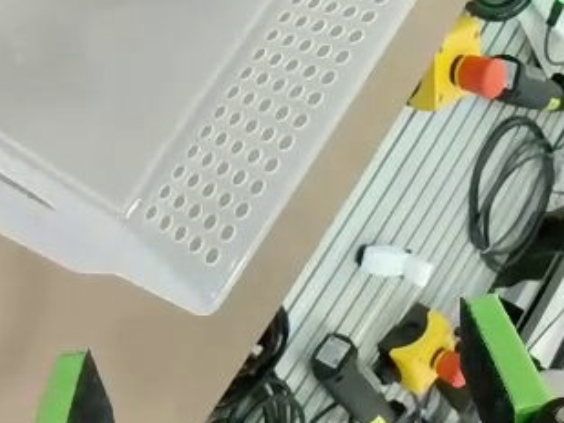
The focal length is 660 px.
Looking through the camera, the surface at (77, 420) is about 12.4 centimetres away.
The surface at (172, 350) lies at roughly 37.9 centimetres from the camera.
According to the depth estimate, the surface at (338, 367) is 68.6 centimetres from the camera.
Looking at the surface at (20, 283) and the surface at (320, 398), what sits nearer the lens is the surface at (20, 283).
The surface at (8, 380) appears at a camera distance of 31.0 centimetres.
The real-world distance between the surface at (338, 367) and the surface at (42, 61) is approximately 50.7 centimetres.
